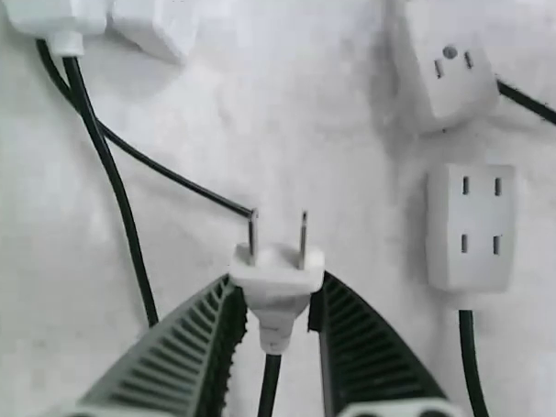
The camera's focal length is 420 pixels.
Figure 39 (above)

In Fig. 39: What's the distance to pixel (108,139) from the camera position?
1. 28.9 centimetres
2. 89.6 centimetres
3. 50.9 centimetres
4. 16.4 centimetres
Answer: 4
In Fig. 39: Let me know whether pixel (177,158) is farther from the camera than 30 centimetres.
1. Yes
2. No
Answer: 2
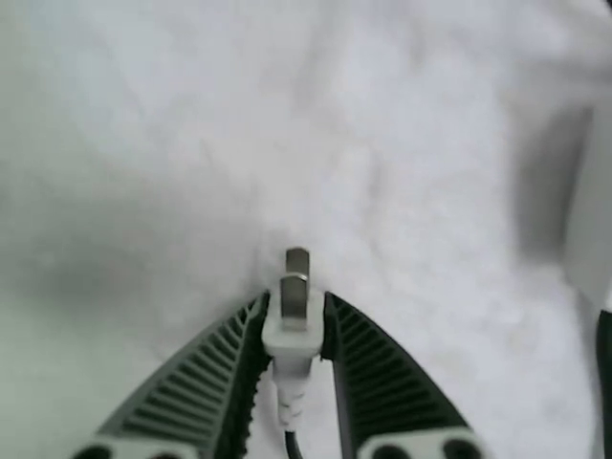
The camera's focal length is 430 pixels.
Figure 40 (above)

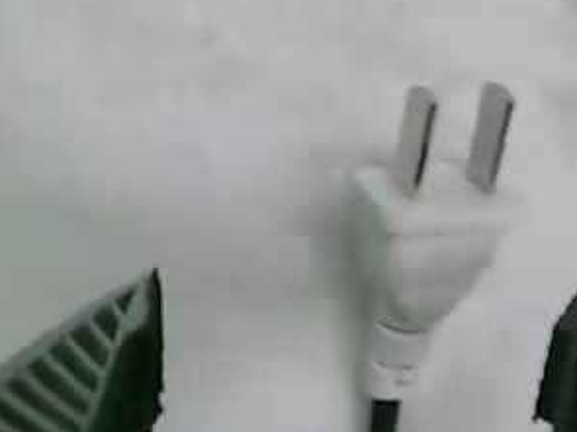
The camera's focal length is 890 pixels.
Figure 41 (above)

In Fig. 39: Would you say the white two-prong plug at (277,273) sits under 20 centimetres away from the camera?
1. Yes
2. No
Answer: 1
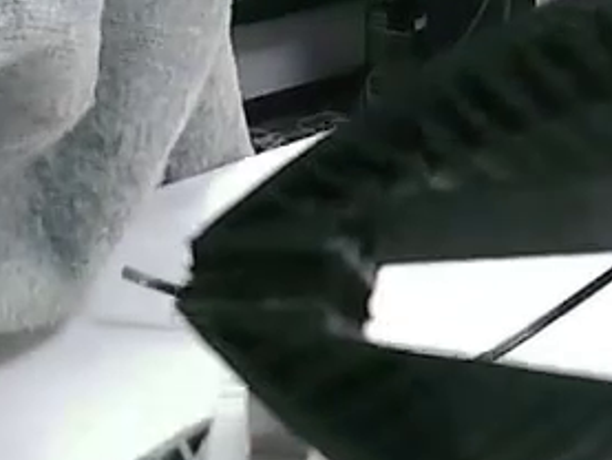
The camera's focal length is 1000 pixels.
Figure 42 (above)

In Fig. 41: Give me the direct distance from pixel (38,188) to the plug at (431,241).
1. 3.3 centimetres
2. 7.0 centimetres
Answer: 2
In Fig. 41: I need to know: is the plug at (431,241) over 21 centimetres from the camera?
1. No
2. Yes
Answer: 1
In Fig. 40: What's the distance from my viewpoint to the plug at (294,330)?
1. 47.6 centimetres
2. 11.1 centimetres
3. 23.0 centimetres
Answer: 2
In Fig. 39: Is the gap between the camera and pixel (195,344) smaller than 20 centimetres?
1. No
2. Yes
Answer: 2
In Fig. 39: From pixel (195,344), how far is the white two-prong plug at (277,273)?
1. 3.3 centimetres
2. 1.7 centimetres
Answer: 1
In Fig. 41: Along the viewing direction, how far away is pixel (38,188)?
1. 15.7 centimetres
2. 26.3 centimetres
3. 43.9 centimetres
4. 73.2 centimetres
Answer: 1
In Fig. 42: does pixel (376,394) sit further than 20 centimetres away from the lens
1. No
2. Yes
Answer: 1
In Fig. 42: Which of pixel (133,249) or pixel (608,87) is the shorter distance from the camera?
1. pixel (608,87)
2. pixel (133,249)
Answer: 1
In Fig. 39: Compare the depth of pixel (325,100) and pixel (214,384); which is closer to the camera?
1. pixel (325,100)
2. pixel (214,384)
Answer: 2
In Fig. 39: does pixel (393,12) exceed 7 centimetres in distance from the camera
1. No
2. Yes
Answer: 2
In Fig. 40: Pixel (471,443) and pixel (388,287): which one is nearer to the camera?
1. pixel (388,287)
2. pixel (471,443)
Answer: 2
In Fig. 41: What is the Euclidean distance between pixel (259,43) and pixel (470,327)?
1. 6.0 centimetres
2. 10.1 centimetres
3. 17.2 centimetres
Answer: 1
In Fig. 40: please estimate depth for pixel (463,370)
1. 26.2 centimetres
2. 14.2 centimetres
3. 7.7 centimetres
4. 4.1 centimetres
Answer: 2
